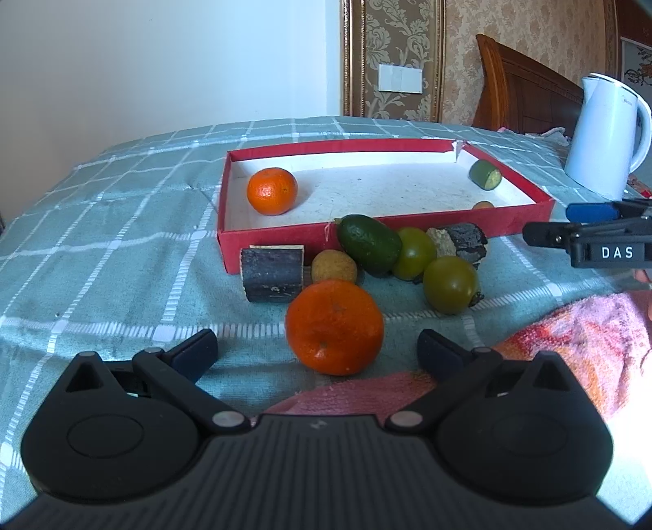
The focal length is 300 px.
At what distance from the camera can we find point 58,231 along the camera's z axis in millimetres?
258

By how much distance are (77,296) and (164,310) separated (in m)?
0.09

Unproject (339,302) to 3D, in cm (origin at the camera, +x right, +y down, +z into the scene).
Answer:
(0.9, 1.9, 12.7)

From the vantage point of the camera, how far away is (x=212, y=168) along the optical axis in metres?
0.38

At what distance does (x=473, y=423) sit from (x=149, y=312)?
183 millimetres

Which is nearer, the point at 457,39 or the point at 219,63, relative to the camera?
the point at 219,63

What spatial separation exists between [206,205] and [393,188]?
0.638 feet

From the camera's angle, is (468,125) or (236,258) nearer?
(236,258)

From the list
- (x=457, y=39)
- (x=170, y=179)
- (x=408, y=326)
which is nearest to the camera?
(x=408, y=326)

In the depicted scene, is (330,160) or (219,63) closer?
(330,160)

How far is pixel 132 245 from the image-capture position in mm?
233

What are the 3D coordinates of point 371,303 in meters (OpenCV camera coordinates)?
(0.024, 0.020, 0.132)

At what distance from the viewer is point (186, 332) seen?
159 mm

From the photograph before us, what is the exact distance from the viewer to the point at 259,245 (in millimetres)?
187

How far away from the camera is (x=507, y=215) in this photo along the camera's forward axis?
0.22 meters

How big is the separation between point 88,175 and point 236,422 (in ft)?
1.81

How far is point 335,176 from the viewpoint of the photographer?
1.093 feet

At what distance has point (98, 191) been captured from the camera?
342 millimetres

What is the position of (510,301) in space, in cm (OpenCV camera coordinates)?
(13.0, 3.0, 17.3)

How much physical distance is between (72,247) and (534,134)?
5.329 ft

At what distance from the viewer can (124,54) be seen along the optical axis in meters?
0.57

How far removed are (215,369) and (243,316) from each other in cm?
3.8

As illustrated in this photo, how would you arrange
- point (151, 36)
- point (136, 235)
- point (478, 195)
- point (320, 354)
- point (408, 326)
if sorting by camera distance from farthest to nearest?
point (151, 36)
point (478, 195)
point (136, 235)
point (408, 326)
point (320, 354)
